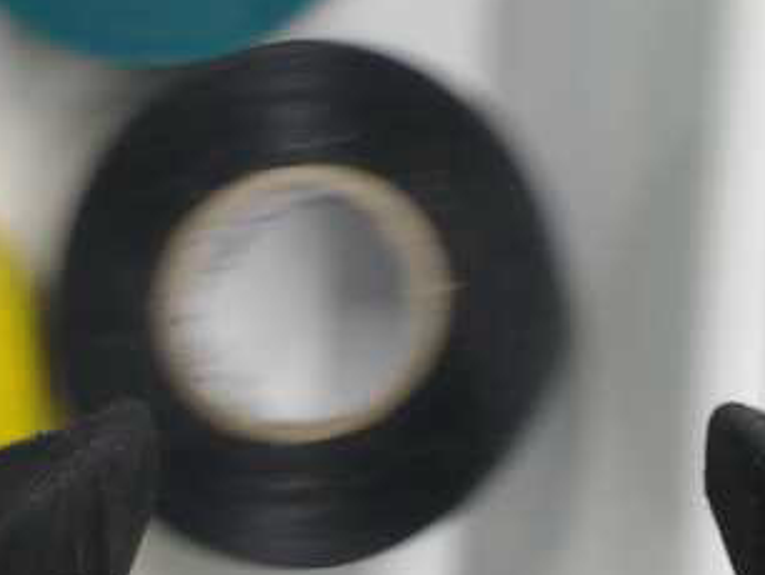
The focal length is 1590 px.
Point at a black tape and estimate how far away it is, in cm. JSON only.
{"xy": [491, 301], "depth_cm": 20.2}
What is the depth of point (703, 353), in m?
0.180
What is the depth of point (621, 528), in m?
0.216
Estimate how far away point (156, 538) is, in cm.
22.9
